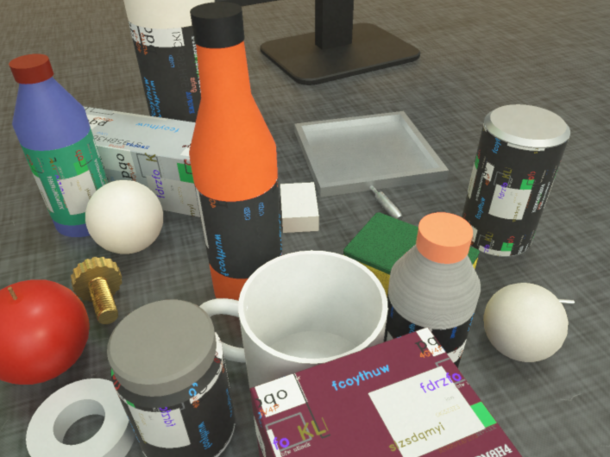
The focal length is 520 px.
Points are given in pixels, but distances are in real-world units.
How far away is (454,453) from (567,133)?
0.28 metres

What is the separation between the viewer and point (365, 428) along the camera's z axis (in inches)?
9.85

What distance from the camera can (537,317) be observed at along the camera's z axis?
0.35m

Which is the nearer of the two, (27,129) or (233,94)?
(233,94)

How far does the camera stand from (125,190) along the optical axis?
449 mm

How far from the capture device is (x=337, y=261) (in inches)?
13.93

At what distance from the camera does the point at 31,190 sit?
0.56m

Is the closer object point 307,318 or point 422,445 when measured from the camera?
point 422,445

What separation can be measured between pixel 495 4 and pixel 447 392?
3.170 ft

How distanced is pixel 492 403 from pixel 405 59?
0.58m

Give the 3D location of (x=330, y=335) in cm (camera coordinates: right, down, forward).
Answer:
(1.9, 8.3, 40.3)

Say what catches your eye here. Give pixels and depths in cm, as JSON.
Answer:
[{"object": "monitor", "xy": [331, 21], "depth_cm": 80.9}, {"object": "ball", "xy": [525, 322], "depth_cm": 35.4}, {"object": "can", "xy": [512, 177], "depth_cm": 41.6}]

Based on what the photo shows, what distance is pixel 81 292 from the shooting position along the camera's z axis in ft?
1.40

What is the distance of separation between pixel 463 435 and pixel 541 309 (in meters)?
0.14

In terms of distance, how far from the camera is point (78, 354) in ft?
1.22

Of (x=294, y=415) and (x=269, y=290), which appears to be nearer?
(x=294, y=415)

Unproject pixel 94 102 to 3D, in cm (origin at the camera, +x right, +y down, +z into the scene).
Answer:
(-29.2, -17.5, 72.3)

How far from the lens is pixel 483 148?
0.43 metres
